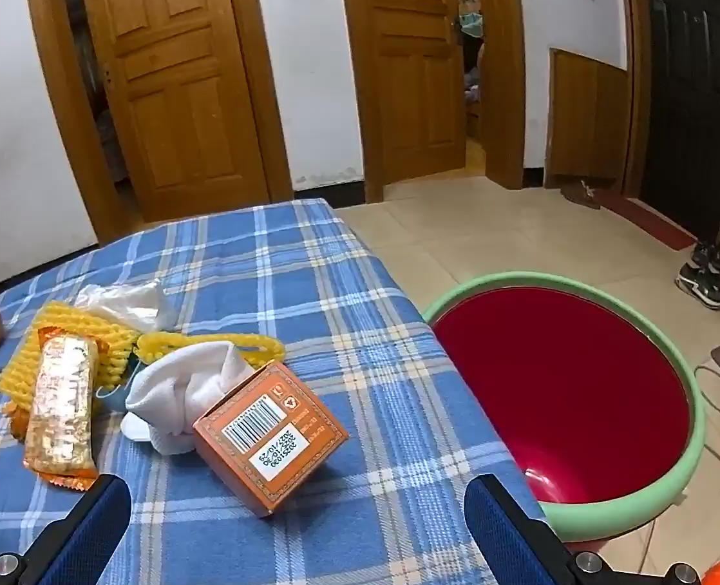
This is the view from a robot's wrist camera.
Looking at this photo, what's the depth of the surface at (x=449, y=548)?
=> ~0.141 m
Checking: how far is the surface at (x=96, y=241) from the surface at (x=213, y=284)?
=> ~1.755 m
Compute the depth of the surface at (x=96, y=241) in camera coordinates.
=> ~1.638 m
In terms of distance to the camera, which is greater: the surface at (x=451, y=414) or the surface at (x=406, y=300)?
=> The surface at (x=406, y=300)
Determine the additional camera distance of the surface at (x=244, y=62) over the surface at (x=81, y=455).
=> ~1.464 m
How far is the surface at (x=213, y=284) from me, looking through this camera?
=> ~0.331 m
